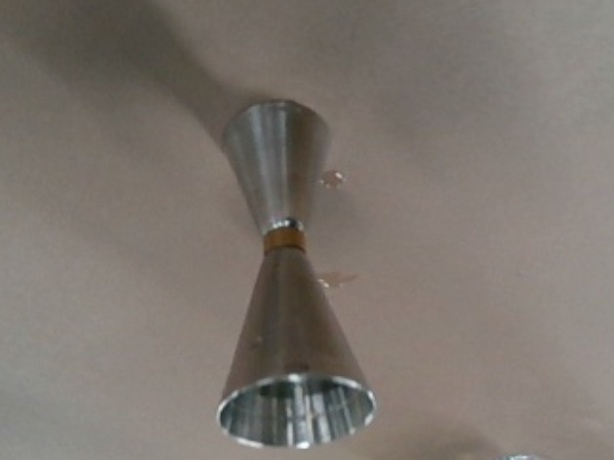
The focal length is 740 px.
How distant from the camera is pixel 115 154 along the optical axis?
0.287 metres

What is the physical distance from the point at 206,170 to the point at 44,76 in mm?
68

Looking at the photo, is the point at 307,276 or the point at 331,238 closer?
the point at 307,276

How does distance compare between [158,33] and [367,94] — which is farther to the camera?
[367,94]

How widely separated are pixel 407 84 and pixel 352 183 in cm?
5.3

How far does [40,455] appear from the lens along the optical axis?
1.574 feet

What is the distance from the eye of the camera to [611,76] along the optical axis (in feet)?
0.899

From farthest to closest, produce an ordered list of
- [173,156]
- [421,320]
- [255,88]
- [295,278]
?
[421,320] > [173,156] > [255,88] > [295,278]

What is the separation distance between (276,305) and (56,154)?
11.5 cm

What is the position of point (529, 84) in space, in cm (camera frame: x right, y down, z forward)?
(8.3, -5.4, 27.4)

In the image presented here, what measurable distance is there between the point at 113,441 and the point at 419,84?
324mm

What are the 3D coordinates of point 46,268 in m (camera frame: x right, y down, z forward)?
(-0.115, 0.018, 0.334)

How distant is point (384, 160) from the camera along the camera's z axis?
0.980 ft

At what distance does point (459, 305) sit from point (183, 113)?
186 mm

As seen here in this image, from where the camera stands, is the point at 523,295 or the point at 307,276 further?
the point at 523,295

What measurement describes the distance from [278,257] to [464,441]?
0.345 metres

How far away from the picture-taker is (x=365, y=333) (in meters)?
0.399

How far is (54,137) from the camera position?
278 millimetres

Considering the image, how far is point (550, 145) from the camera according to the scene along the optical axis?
299mm

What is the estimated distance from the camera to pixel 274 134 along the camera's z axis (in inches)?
10.77

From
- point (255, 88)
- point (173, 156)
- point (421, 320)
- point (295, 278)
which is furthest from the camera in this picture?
point (421, 320)

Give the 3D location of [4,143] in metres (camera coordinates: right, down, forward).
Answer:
(-0.109, -0.031, 0.278)

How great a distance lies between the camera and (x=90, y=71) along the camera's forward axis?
0.842 ft
